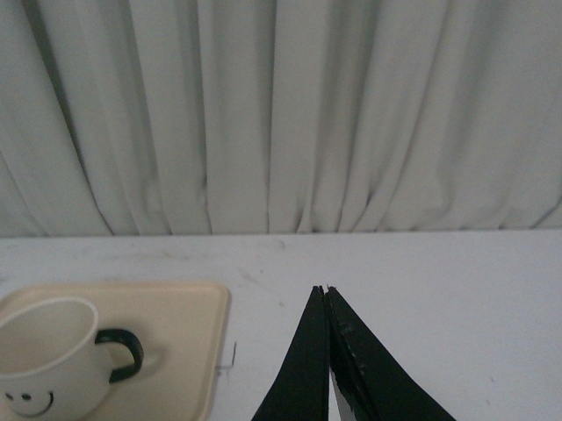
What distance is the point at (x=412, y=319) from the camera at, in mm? 450mm
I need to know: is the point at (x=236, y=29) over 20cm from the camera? yes
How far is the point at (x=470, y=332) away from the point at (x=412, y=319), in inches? 2.7in
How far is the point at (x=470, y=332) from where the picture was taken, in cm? 42.9cm
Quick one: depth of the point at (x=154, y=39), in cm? 43.0cm
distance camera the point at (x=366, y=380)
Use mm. 65mm
